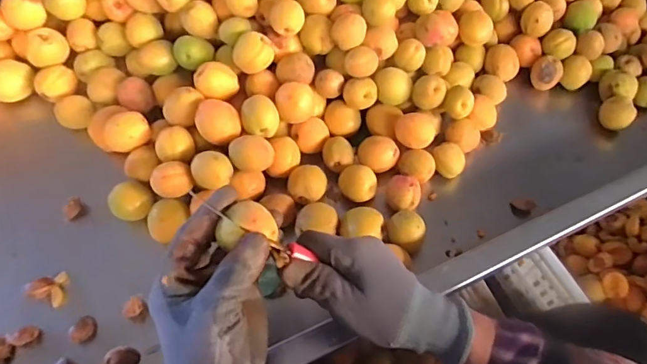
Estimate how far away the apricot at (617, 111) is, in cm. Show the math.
Edges: (597, 113), (637, 113)
Physical span: about 5.0 cm
Span in the image = 637 - 597 = 40 px
Focal length: about 470 px
Depth = focal length * physical span / span in the image = 470 * 5.0 / 40 = 58.8 cm
